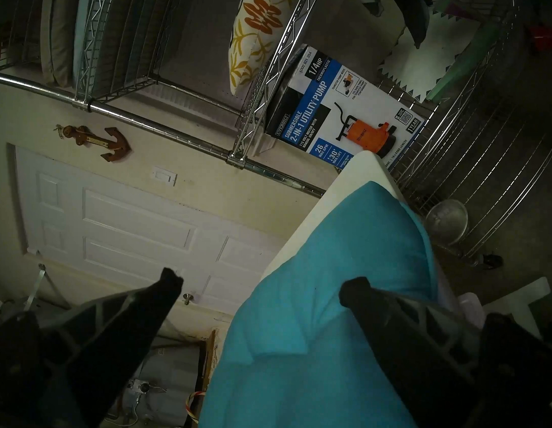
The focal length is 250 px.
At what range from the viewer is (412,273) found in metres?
0.192

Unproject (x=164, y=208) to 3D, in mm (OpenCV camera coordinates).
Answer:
(-567, -31, 1221)

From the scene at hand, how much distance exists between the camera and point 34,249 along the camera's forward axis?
1.336 meters

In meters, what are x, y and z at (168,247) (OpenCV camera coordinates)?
(-0.621, 0.191, 1.377)

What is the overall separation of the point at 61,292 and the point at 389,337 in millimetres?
2211

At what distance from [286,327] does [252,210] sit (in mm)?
968

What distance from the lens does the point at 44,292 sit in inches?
59.46

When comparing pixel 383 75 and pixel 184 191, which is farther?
pixel 184 191

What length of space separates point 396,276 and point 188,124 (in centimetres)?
101.5

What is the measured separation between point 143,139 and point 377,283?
3.571ft

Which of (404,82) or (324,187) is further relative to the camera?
(324,187)

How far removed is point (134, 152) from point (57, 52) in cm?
62.0

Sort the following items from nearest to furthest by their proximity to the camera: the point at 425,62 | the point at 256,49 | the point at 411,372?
the point at 411,372 < the point at 256,49 < the point at 425,62

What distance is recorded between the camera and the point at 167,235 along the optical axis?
1329 millimetres

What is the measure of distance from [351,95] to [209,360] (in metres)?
1.785

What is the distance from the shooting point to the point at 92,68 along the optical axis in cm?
44.6

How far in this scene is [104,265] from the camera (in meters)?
1.439

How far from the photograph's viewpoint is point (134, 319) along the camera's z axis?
80mm

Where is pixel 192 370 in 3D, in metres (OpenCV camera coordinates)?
(-0.549, 1.045, 1.510)

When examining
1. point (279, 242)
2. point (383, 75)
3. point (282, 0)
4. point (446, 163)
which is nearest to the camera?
point (282, 0)

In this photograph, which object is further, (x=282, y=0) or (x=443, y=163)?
(x=443, y=163)

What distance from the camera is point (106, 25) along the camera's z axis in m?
0.413

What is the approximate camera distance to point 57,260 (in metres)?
1.396
